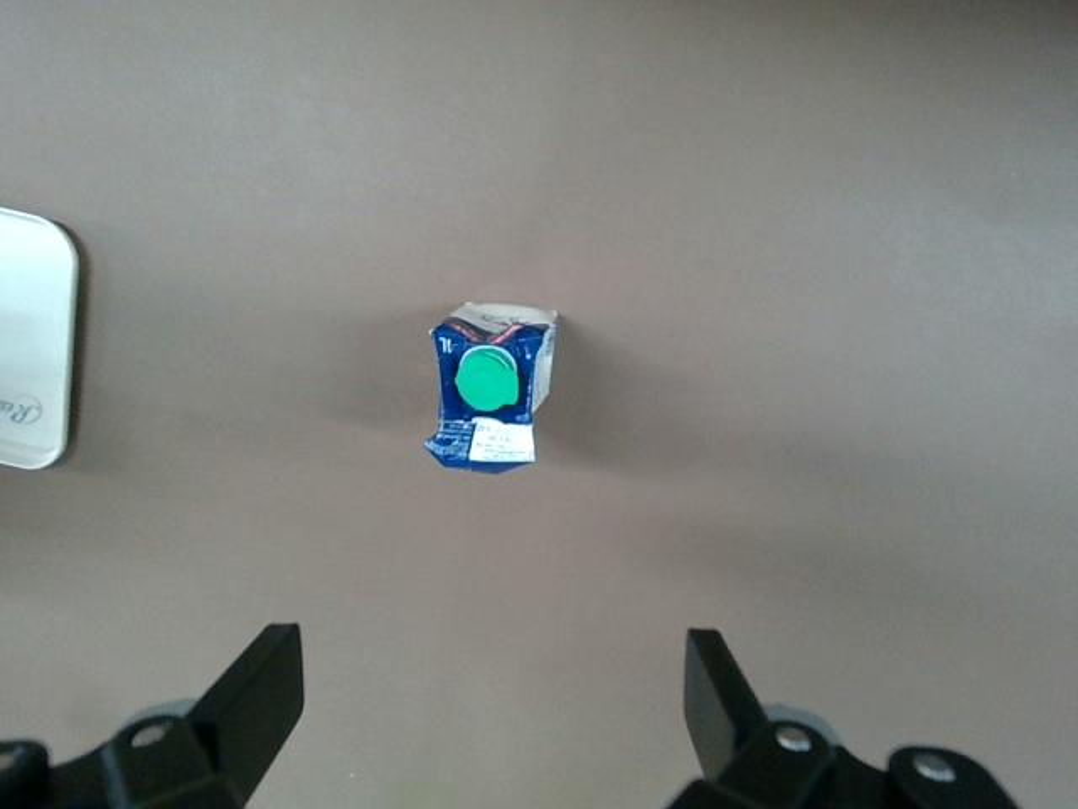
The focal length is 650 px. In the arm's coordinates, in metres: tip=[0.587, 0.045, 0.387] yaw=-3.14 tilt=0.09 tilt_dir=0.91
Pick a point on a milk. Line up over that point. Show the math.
Milk: pixel (489, 391)
Where the gripper would land: (551, 393)
Offset right in the image ≈ -0.026 m
Offset up in the image ≈ 0.033 m
Image right, in the arm's axes = (cos(yaw), sin(yaw)) = (cos(-3.14), sin(-3.14)) = (-1.000, -0.002)
Image up, in the arm's axes = (-sin(yaw), cos(yaw)) = (0.002, -1.000)
Move = offset right · image right + offset up · image up = -0.026 · (-1.000, -0.002) + 0.033 · (0.002, -1.000) = (0.026, -0.033) m
Goal = tip + move = (0.587, 0.045) + (0.026, -0.033) = (0.613, 0.012) m
Distance to move = √(0.026² + (-0.033)²) = 0.042 m
Lined up before moving (within 0.02 m)? 0.042 ≥ 0.02, so no
